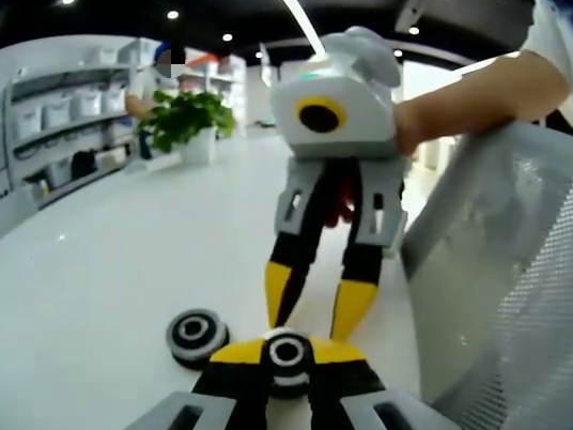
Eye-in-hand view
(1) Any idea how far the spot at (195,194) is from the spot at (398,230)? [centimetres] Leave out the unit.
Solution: 42.0
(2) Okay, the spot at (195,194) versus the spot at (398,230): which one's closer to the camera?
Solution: spot at (398,230)
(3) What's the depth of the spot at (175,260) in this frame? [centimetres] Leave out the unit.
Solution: 23.0
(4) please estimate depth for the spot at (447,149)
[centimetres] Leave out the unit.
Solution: 355.6
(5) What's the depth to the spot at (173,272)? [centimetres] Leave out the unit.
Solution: 21.2
